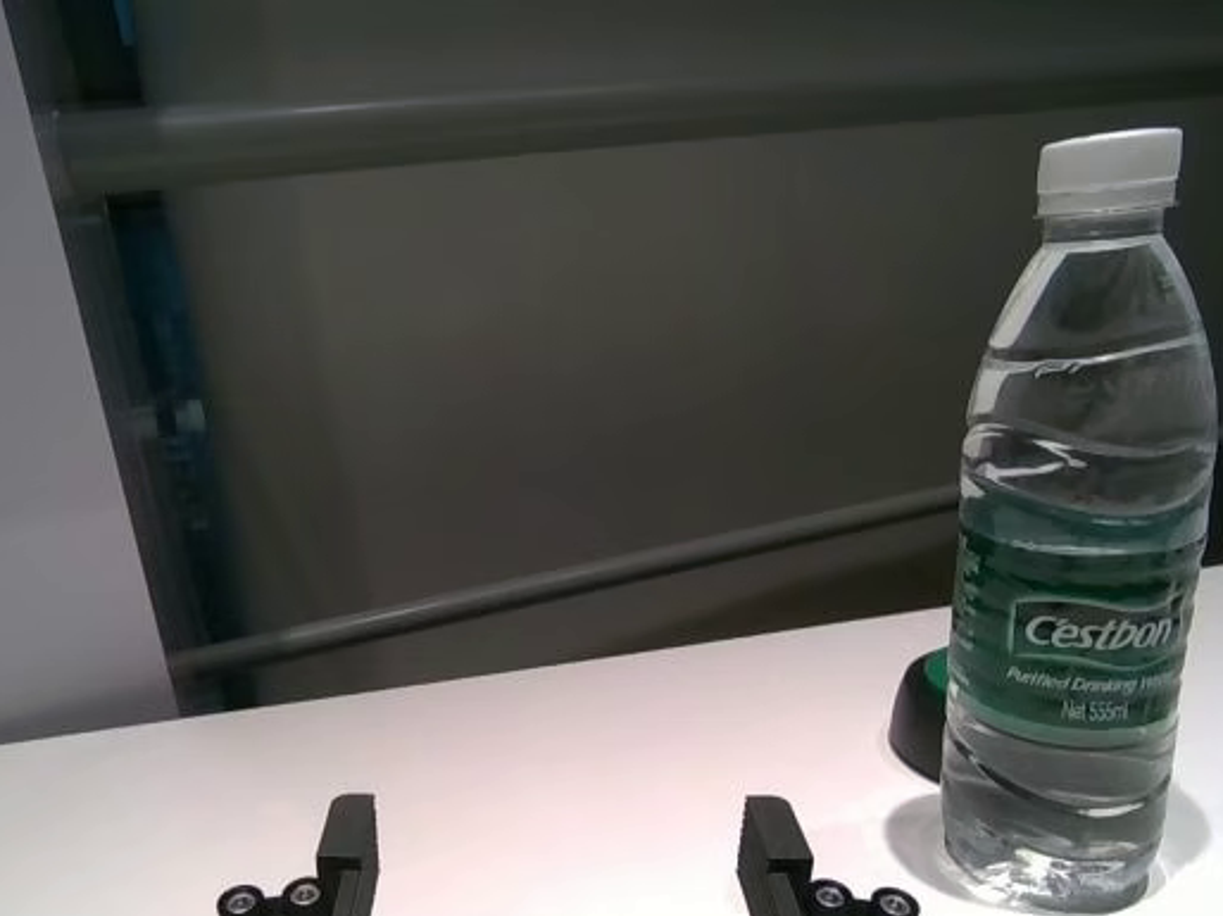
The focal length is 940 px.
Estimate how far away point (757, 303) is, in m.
0.918
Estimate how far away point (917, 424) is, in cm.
100.2
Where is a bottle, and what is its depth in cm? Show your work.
Location: (1079, 536)
Endpoints: (1037, 907), (1125, 131)
Span in the image = √((1125 − 1037)² + (907 − 131)²) = 781 px
True span ≈ 22.7 cm
Distance from the camera = focal length × true span / span in the image = 940 × 22.7 / 781 = 27.3 cm
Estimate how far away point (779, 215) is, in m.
0.897
